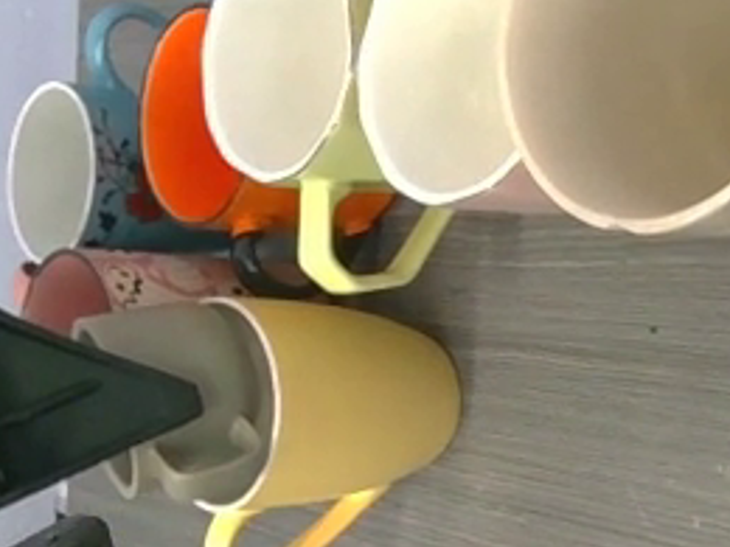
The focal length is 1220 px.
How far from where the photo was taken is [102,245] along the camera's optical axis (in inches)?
21.40

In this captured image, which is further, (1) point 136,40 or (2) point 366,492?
(1) point 136,40

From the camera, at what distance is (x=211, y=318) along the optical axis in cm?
44.8

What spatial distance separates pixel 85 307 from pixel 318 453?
126mm

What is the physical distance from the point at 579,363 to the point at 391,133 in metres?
0.133

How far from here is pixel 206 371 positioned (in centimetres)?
43.1

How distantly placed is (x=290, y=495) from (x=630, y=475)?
0.125 metres

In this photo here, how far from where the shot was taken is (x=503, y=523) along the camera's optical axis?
481 millimetres

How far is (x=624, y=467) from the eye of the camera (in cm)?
43.5

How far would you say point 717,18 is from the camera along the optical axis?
0.323 meters

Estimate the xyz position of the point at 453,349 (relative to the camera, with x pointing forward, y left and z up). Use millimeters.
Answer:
(508, -38, -32)

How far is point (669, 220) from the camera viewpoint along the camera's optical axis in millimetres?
259

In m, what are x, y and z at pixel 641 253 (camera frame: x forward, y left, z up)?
(0.433, -0.100, 0.007)

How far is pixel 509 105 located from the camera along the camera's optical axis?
0.974 feet

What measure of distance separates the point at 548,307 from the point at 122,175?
0.195m

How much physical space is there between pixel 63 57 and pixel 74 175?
295 millimetres

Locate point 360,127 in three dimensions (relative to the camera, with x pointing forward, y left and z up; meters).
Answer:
(0.399, 0.000, 0.046)

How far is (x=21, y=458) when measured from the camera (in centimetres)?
38.5

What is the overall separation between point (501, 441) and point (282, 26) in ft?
0.597
